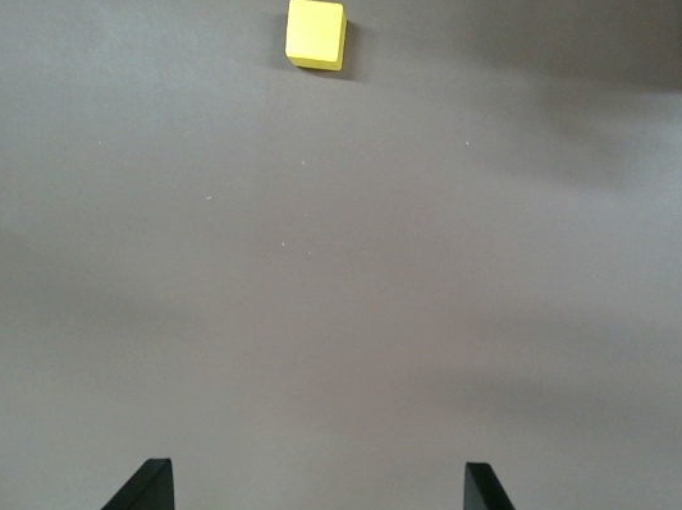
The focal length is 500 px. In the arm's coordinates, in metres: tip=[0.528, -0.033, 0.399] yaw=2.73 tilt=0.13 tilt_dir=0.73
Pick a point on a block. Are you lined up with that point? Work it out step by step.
Block: pixel (317, 23)
Spot straight below the gripper: (361, 265)
Gap right in the picture ≈ -0.035 m
Gap up in the picture ≈ 0.236 m
Picture right, in the arm's axes = (cos(yaw), sin(yaw)) = (cos(2.73), sin(2.73)) = (-0.916, 0.400)
Picture up, in the arm's axes = (-sin(yaw), cos(yaw)) = (-0.400, -0.916)
Move = gap right * picture right + gap up * picture up = -0.035 * (-0.916, 0.400) + 0.236 * (-0.400, -0.916) = (-0.062, -0.230) m
New position = tip + move = (0.528, -0.033) + (-0.062, -0.230) = (0.466, -0.263) m
Distance to move = sqrt((-0.062)^2 + (-0.230)^2) = 0.238 m
Lined up (within 0.02 m)? 0.238 >= 0.02, so no
